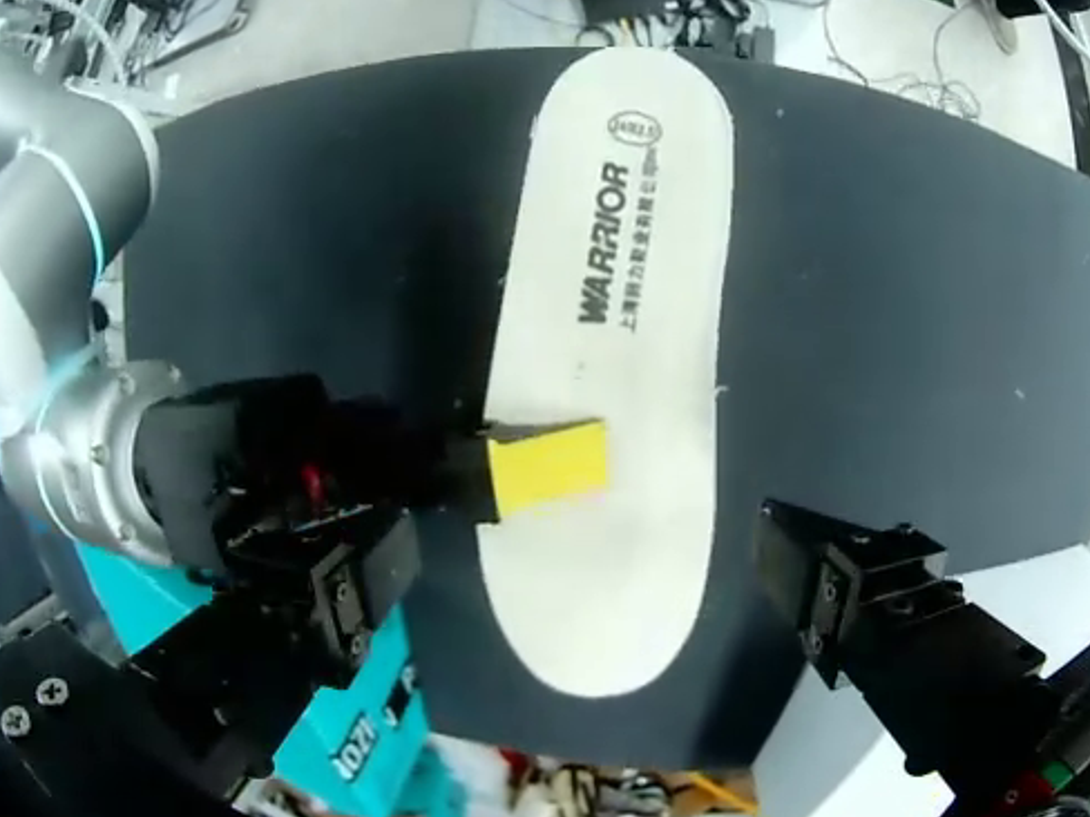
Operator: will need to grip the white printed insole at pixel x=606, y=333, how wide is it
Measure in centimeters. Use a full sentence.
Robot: The white printed insole at pixel x=606, y=333 has a width of 7.1 cm.
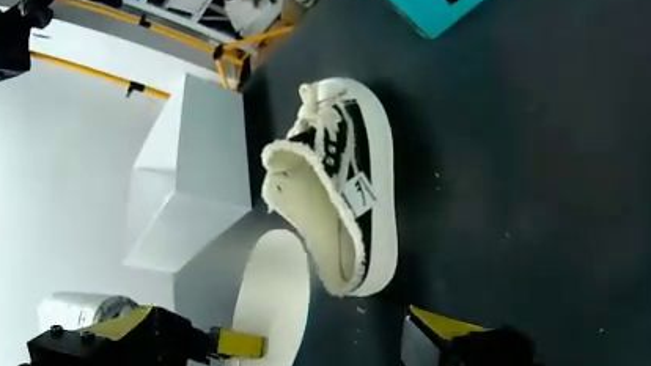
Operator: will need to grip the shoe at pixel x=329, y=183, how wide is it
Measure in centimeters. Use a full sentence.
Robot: The shoe at pixel x=329, y=183 has a width of 13.7 cm.
